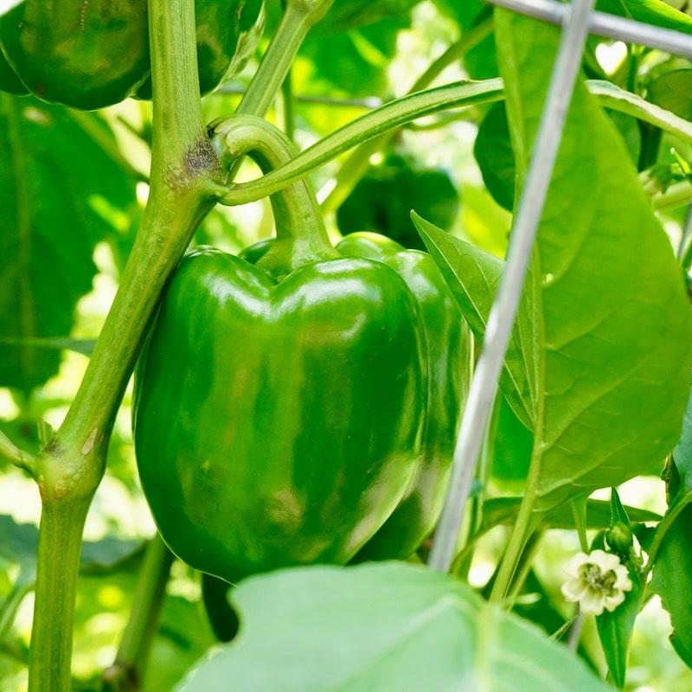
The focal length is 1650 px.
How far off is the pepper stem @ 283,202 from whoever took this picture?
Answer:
Along the camera's viewing axis, the pepper stem @ 283,202 is 49.6 centimeters out.
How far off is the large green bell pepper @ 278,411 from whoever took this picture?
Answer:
Along the camera's viewing axis, the large green bell pepper @ 278,411 is 45.7 centimeters out.
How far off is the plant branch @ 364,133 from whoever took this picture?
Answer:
Along the camera's viewing axis, the plant branch @ 364,133 is 42.2 centimeters out.
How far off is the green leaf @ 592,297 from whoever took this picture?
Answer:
Along the camera's viewing axis, the green leaf @ 592,297 is 38.8 centimeters out.
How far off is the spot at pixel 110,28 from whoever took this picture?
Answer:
Along the camera's viewing axis, the spot at pixel 110,28 is 47.6 centimeters out.
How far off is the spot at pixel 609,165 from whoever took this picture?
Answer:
Along the camera's viewing axis, the spot at pixel 609,165 is 36.9 centimeters out.
